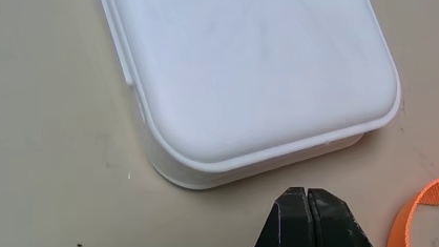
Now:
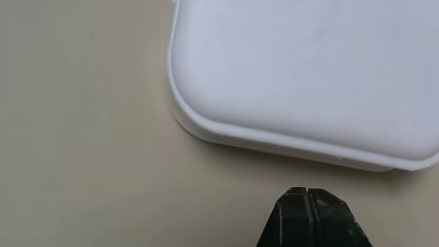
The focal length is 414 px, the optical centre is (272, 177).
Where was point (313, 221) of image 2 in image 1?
on the gripper
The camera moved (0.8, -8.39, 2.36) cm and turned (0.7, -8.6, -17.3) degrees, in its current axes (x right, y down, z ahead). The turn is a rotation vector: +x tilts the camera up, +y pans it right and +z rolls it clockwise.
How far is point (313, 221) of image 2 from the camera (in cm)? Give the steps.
In image 1: it moves with the camera, so can't triangulate
Estimated depth ≈ 9.8 cm
